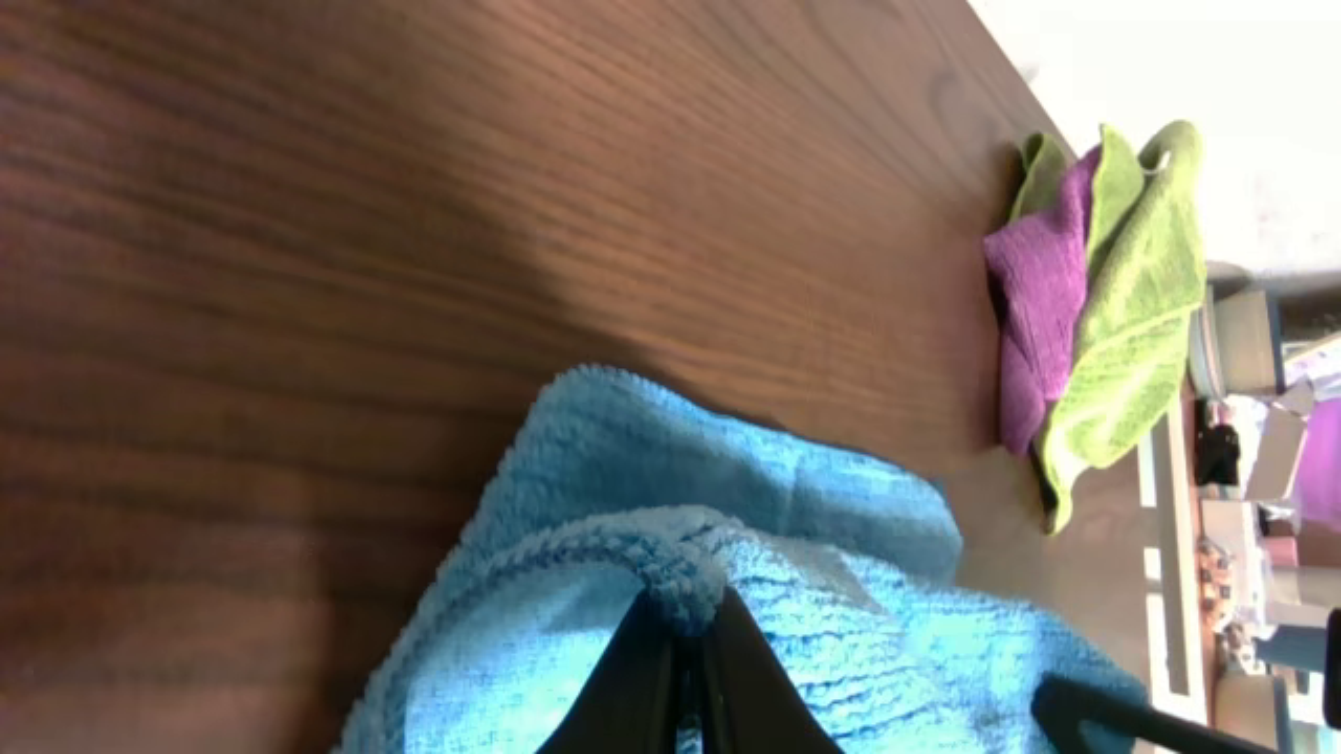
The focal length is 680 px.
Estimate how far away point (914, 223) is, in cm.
34.2
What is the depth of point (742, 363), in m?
0.228
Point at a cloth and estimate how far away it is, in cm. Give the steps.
Location: (1142, 262)
Endpoints: (1100, 466), (1171, 124)
Size in pixels = √((1171 − 1100)² + (466 − 124)²) = 349 px
Actual size ≈ 23.8 cm
Depth = focal length × actual size / size in pixels = 680 × 23.8 / 349 = 46.4 cm
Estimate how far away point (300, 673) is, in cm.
12.4
